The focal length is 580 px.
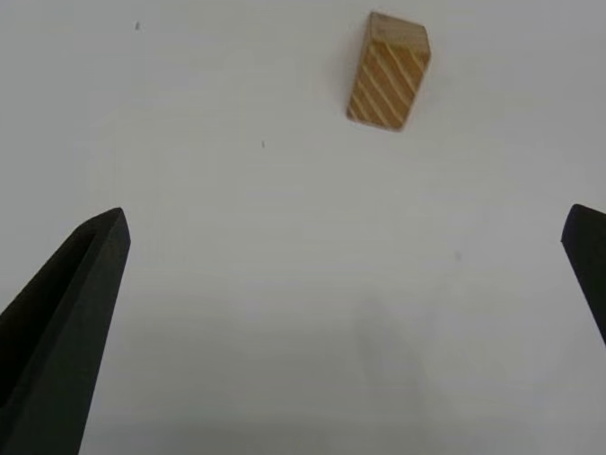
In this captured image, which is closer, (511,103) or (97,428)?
(97,428)

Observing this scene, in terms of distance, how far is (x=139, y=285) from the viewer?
0.752 ft

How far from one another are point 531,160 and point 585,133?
29 mm

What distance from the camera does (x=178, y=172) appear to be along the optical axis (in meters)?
0.235

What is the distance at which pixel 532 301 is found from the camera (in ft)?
0.799

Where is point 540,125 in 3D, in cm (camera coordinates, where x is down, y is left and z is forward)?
(-4.4, -10.3, 25.1)

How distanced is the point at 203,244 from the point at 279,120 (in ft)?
0.196

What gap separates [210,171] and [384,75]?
3.10 inches

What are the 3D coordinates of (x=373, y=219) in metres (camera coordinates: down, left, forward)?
(-0.003, -0.029, 0.240)

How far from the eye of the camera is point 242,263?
9.19 inches

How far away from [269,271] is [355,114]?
7.3cm

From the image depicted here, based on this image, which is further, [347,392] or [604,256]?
[347,392]

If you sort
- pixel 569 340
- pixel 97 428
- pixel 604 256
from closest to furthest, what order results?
pixel 604 256 < pixel 97 428 < pixel 569 340

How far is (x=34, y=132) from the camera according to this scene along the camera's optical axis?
0.231 metres

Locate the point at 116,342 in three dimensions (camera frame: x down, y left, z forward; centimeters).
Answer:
(4.5, 7.3, 22.6)

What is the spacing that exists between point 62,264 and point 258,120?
0.492 ft

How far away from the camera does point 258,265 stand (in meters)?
0.234

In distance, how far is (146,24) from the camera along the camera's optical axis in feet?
0.785

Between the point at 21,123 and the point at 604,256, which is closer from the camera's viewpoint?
the point at 604,256

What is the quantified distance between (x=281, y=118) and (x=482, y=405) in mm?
146

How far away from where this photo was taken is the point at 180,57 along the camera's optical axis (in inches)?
9.42

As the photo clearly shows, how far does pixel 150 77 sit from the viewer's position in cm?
23.7

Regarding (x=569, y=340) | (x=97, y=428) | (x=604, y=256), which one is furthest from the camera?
(x=569, y=340)
